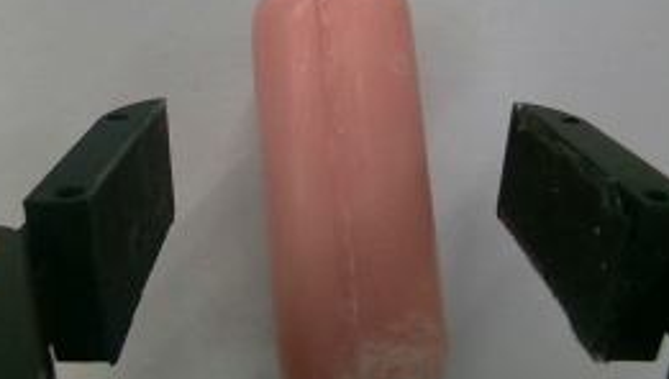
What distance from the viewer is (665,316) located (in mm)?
80

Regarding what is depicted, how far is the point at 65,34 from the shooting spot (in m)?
0.144

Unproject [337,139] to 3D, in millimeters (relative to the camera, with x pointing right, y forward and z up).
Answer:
(0, 95, 9)

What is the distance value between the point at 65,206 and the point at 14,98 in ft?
0.303

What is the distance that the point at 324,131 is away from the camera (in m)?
0.095

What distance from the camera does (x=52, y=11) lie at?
144 millimetres

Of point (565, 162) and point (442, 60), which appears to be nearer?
point (565, 162)

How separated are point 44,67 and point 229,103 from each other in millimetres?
51

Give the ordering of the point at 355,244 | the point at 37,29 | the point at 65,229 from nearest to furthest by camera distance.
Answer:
the point at 65,229
the point at 355,244
the point at 37,29

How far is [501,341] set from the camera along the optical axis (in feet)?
0.490

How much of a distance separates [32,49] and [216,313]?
0.086 metres

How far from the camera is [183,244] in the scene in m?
0.144

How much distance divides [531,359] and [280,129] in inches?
3.82

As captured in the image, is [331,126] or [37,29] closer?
[331,126]

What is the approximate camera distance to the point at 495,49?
15.3 cm

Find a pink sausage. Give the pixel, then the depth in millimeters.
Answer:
[347,190], 94 millimeters

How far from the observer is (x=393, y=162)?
95mm

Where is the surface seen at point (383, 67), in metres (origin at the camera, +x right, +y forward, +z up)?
(0.008, 0.096, 0.021)
